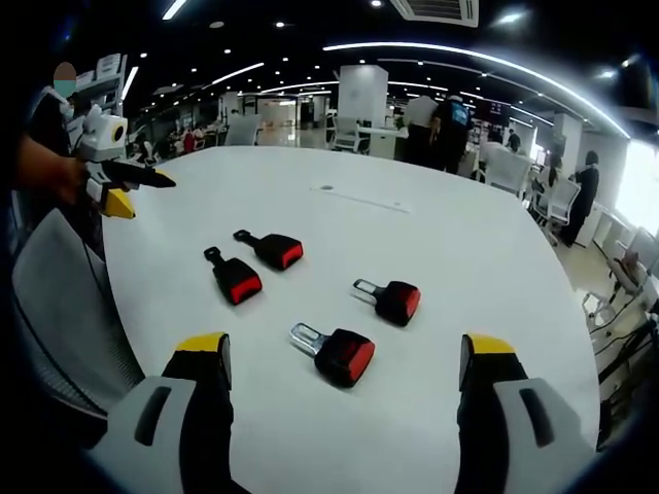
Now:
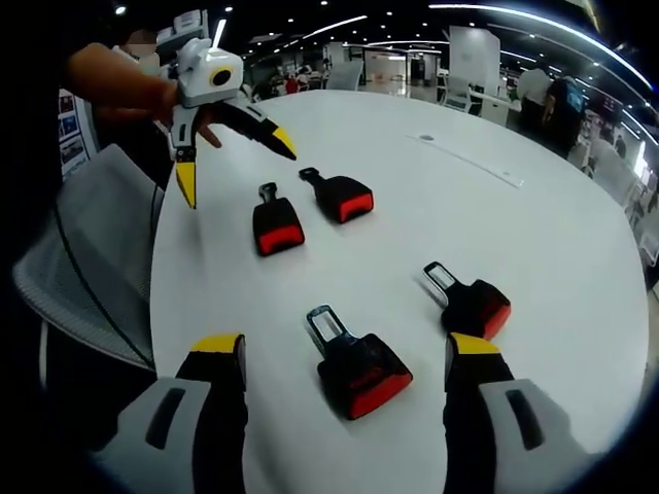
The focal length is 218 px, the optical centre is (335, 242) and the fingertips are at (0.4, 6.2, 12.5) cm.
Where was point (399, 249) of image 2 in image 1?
[331, 278]
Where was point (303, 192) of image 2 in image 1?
[245, 252]
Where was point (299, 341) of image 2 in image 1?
[289, 351]
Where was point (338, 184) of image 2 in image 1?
[273, 241]
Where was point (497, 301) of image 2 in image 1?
[408, 290]
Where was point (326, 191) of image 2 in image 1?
[264, 248]
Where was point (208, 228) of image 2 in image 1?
[168, 290]
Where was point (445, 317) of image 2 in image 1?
[377, 310]
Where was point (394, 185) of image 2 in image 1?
[312, 234]
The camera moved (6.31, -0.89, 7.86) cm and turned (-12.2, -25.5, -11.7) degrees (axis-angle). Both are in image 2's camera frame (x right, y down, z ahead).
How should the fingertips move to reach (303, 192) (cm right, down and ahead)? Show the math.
In image 1: (245, 252)
Lens distortion: too large to triangulate
Estimated depth ≈ 31.7 cm
Right of the camera ≈ -4.8 cm
Down from the camera ≈ -7.4 cm
From the fingertips = (right, down, depth) − fingertips = (-4.8, -7.4, 31.7) − (0.4, 6.2, 12.5) = (-5.2, -13.6, 19.2) cm
Between the fingers? no
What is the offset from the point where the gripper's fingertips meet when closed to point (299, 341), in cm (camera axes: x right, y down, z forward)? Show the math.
In image 1: (289, 351)
Lens distortion: too large to triangulate
Estimated depth ≈ 16.3 cm
Right of the camera ≈ -2.9 cm
Down from the camera ≈ 8.1 cm
From the fingertips = (right, down, depth) − fingertips = (-2.9, 8.1, 16.3) − (0.4, 6.2, 12.5) = (-3.3, 1.9, 3.8) cm
Between the fingers? no
